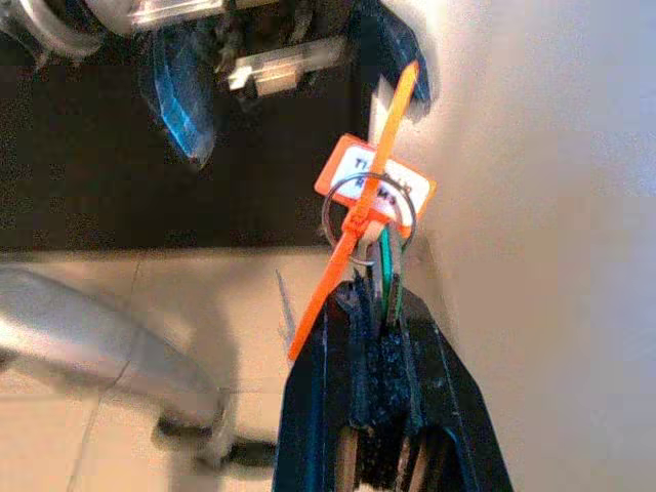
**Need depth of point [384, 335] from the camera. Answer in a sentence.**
The distance from the camera to point [384, 335] is 0.082 m.

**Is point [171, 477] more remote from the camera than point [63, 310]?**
Yes.

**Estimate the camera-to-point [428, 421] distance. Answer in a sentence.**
Measured from the camera, point [428, 421] is 0.067 m away.

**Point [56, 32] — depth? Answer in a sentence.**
In camera coordinates, point [56, 32] has a depth of 0.204 m.

